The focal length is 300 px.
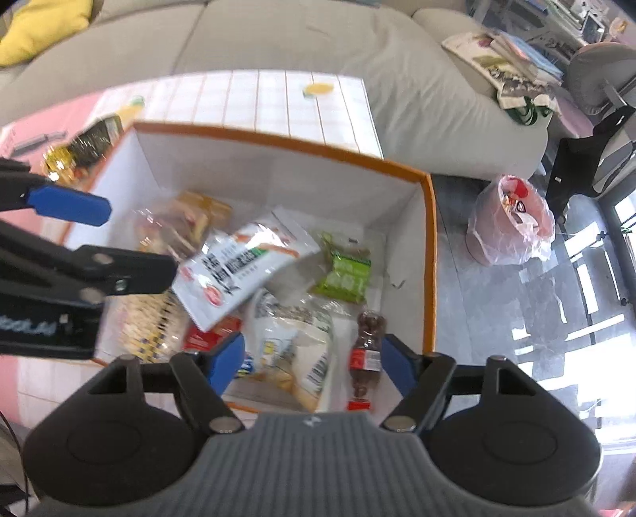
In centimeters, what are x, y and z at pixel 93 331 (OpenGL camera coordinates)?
(-7.0, -2.0, -7.4)

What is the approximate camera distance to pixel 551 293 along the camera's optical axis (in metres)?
0.931

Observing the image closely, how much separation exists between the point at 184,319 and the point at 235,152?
163 millimetres

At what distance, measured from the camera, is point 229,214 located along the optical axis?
0.320 m

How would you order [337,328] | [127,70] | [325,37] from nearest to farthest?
[337,328] → [127,70] → [325,37]

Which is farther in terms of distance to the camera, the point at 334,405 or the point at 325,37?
the point at 325,37

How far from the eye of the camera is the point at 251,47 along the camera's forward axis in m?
0.484

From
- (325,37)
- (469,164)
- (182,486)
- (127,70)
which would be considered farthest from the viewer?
(469,164)

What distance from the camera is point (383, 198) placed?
28.6 centimetres

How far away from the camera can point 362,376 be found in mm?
264

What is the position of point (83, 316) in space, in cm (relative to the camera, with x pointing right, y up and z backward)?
(-7.0, -1.5, -7.0)

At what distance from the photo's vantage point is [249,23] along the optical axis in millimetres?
523

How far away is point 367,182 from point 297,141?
0.077 metres

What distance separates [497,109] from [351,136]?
504 mm

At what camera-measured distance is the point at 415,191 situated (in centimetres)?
26.6

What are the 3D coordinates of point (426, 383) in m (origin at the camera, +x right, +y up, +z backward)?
(0.031, -0.032, -0.074)

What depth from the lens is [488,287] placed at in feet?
2.709

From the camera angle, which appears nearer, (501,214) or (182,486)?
(182,486)

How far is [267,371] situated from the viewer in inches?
8.82

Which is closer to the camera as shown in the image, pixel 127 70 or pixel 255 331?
pixel 255 331

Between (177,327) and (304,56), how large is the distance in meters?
0.545

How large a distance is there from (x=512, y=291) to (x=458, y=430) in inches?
40.16

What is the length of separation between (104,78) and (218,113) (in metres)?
0.347
